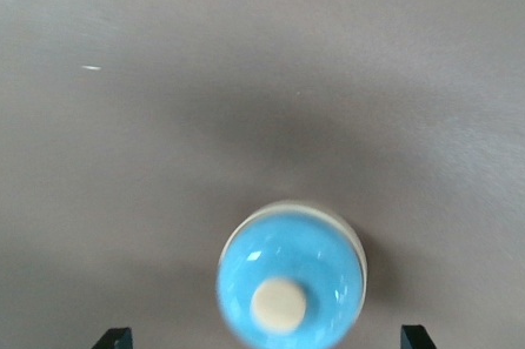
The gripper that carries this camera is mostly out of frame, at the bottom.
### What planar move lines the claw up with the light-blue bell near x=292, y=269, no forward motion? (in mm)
I'd say 9 mm right and 22 mm up.

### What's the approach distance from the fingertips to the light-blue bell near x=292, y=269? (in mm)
Around 6 mm forward.

